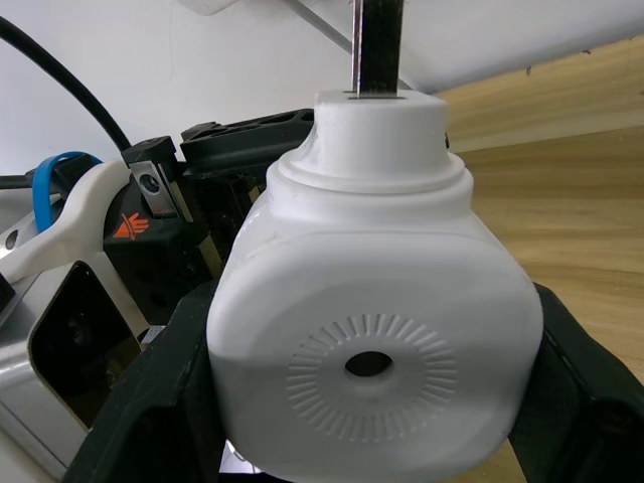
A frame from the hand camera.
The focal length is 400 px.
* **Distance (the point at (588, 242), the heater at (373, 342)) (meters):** 0.216
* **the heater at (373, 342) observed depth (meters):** 0.065
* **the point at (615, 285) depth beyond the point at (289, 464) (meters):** 0.136
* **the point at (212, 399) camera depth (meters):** 0.069
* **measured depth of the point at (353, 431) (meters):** 0.073
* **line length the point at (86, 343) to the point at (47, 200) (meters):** 0.055
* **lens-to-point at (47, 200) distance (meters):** 0.126
